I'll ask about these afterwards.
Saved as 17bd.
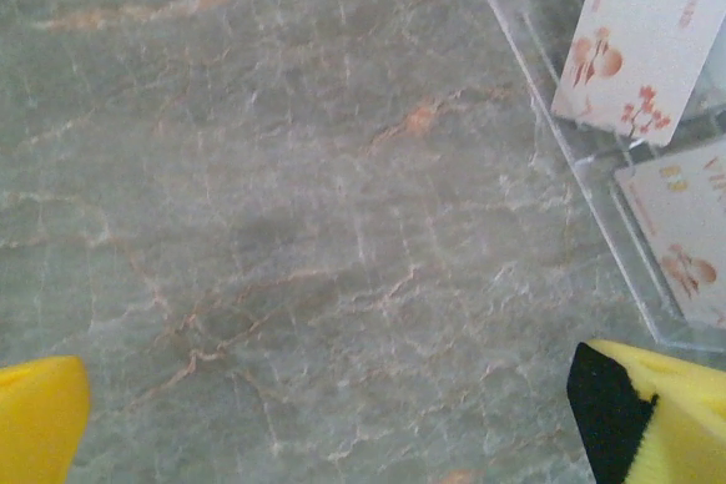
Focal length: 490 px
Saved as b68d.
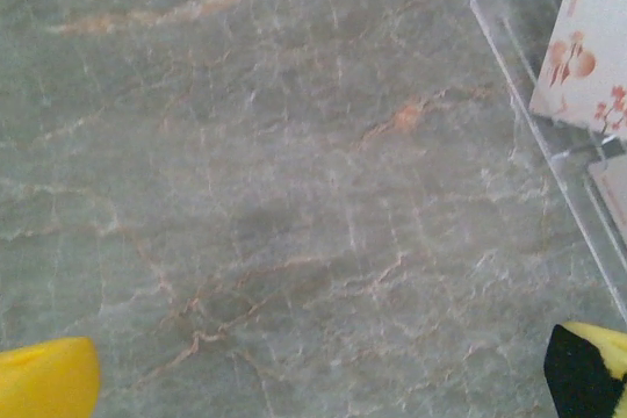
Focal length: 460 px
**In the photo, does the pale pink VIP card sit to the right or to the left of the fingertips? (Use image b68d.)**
right

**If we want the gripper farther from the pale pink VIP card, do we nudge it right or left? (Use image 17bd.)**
left

